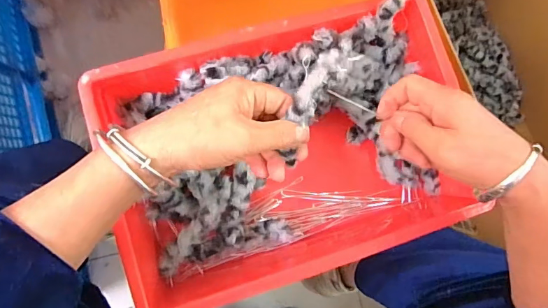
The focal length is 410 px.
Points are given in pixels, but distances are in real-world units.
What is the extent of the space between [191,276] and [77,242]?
0.647ft

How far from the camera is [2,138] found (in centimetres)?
60.0

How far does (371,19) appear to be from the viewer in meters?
0.424

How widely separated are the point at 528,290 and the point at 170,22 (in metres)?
0.422

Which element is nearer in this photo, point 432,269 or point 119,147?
point 119,147

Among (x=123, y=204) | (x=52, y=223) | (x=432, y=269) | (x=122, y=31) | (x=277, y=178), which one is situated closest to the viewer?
(x=52, y=223)

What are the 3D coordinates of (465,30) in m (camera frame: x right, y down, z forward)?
(0.388, -0.251, 0.816)

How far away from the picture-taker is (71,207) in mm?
280

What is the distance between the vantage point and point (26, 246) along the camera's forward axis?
267 millimetres

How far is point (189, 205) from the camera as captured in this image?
44.4 cm

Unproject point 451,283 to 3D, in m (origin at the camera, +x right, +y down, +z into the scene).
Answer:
(0.195, 0.141, 0.463)

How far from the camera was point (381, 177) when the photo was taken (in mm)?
495

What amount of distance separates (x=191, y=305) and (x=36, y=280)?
0.152m

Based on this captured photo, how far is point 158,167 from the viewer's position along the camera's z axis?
11.76 inches

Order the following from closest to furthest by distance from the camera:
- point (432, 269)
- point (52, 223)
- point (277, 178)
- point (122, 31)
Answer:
point (52, 223), point (277, 178), point (432, 269), point (122, 31)

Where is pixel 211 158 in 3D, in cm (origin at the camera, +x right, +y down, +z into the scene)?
(-4.5, 0.3, 30.2)

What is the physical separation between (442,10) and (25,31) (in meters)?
0.804

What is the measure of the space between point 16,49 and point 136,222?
477 mm

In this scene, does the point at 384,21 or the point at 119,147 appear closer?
the point at 119,147

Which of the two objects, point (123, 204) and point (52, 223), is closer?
point (52, 223)

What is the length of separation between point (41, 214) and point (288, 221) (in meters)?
0.270

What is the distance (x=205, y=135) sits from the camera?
0.298 meters

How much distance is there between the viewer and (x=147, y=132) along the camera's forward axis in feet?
0.985
